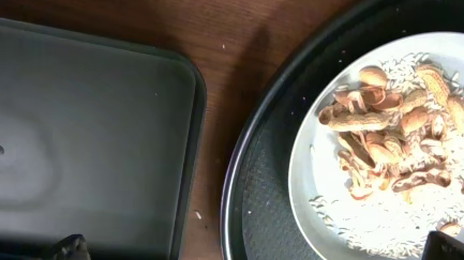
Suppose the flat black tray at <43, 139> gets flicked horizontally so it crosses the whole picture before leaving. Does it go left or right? right
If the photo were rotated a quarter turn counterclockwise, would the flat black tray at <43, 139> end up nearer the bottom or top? bottom
